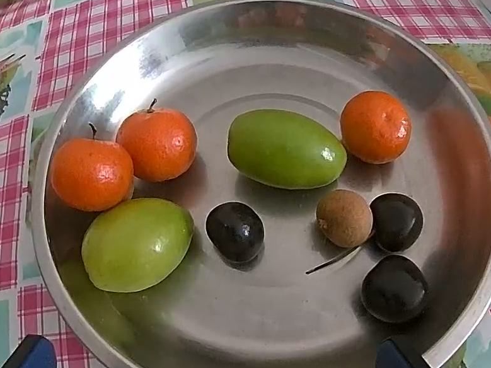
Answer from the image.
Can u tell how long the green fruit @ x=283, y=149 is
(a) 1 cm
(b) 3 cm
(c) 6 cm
(c) 6 cm
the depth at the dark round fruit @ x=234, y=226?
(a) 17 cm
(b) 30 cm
(a) 17 cm
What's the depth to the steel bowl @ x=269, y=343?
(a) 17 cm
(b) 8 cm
(a) 17 cm
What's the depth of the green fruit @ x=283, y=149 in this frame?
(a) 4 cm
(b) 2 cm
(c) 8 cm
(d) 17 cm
(d) 17 cm
